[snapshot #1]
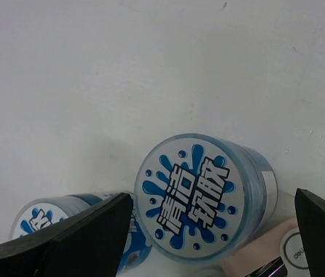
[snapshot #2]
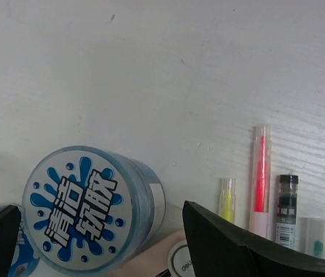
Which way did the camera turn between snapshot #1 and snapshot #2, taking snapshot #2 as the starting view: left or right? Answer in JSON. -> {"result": "left"}
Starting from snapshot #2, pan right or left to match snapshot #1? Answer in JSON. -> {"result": "left"}
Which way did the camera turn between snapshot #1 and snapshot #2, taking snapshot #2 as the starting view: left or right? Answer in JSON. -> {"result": "left"}
